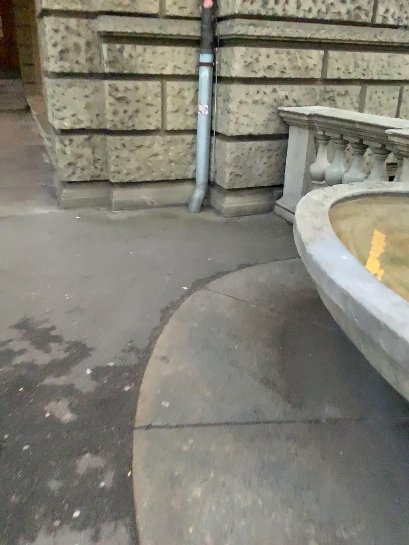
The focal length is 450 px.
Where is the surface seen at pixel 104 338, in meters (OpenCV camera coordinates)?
(-0.56, 0.40, 2.54)

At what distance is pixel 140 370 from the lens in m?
2.28

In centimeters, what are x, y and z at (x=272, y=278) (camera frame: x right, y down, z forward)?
(50, 9, 329)

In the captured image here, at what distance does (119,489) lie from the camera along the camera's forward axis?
165cm

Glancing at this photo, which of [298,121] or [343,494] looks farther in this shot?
[298,121]

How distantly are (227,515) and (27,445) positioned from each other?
0.85 meters

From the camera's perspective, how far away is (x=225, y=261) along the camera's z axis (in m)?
3.55

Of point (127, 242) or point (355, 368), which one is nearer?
point (355, 368)

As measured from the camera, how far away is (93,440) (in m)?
1.86

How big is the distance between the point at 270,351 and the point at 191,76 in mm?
3089

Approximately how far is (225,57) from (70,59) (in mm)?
1446

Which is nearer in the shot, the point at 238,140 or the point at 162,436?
the point at 162,436

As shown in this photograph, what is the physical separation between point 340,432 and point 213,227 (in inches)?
104

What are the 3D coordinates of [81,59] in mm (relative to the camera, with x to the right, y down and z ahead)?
(-1139, -1922, 4195)

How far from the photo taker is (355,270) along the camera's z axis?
154 centimetres

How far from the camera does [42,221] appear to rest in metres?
4.33

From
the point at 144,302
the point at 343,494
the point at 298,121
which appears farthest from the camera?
the point at 298,121

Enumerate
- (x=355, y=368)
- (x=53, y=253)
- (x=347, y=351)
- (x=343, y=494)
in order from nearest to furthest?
1. (x=343, y=494)
2. (x=355, y=368)
3. (x=347, y=351)
4. (x=53, y=253)

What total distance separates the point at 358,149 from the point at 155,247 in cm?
187

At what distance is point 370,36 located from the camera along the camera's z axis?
14.6 ft

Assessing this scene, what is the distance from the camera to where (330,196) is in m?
2.54

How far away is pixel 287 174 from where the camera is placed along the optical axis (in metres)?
4.49

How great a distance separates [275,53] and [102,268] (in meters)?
2.61
